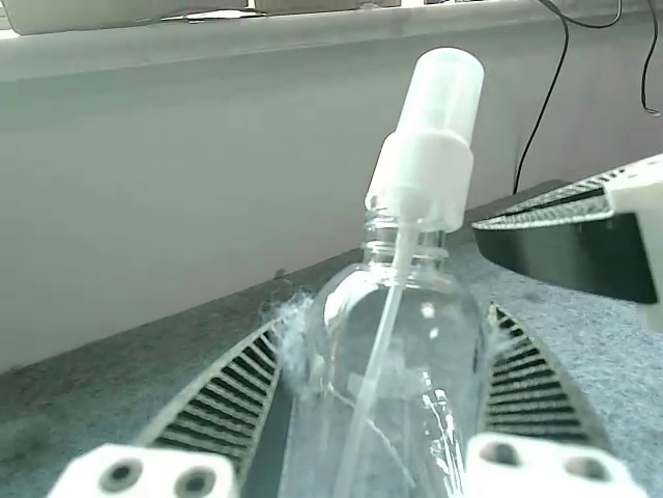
Can you tell how far the held bottle at (383, 354) is from the camera?
4.0 in.

Checking: how far is the pale wall at (188, 176) from my camera right now?
17.9 in.

Which one is closer to the lens, pixel (340, 391) or pixel (190, 89), in this image?
Pixel (340, 391).

